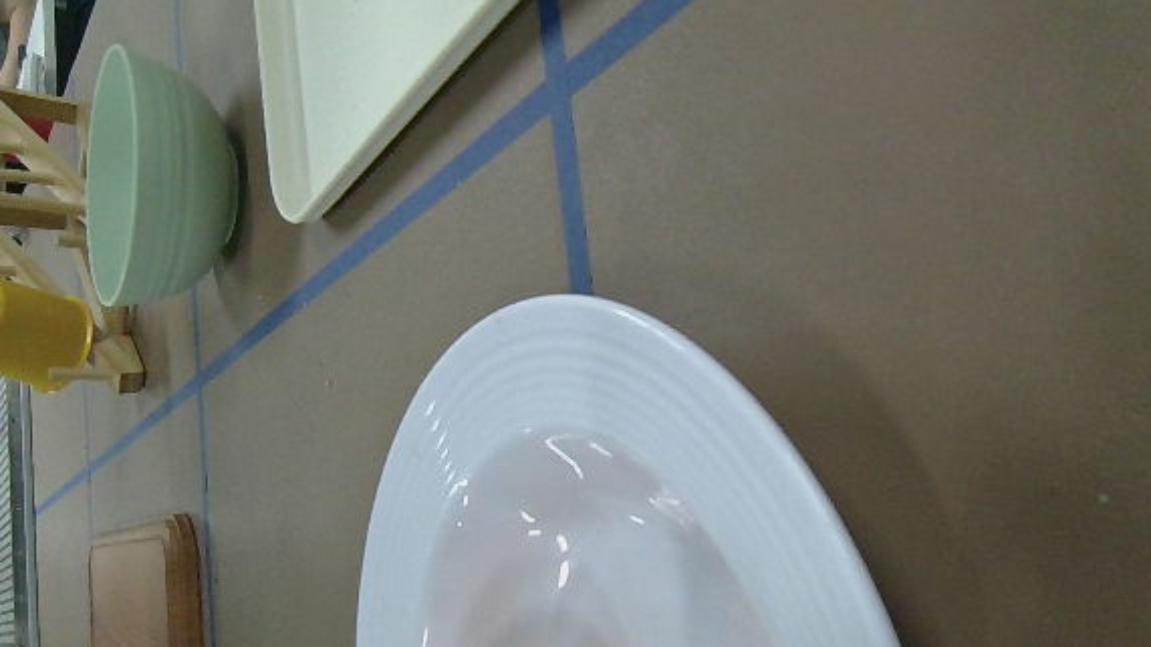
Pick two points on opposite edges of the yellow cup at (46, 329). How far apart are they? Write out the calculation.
Physical span ~ 7.2 cm
Edge pixels: (46, 293), (46, 390)
Apparent span = 390 - 293 = 97 px
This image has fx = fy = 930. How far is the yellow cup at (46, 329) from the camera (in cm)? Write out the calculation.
Depth = focal length * physical span / apparent span = 930 * 7.2 / 97 = 69.0 cm
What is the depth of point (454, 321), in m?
0.32
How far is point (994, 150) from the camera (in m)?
0.17
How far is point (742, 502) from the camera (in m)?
0.17
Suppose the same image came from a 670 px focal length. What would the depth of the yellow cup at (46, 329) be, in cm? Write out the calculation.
Depth = focal length * physical span / apparent span = 670 * 7.2 / 97 = 49.7 cm
